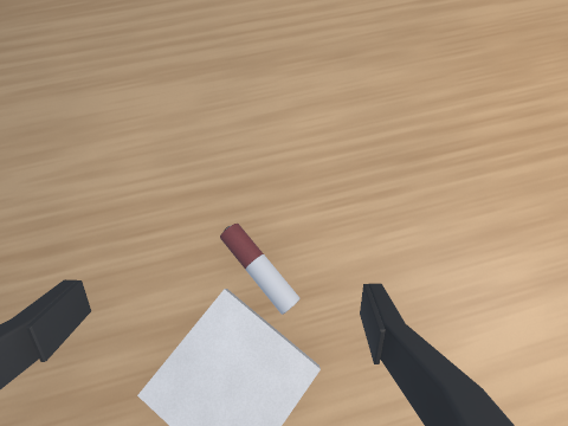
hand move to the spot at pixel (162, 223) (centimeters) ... 4 left, then 1 up, then 4 forward
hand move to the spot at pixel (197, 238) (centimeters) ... 2 left, then 0 up, then 4 forward
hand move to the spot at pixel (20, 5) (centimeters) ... 13 left, then 11 up, then 11 forward
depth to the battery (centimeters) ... 13
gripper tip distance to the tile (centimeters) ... 4
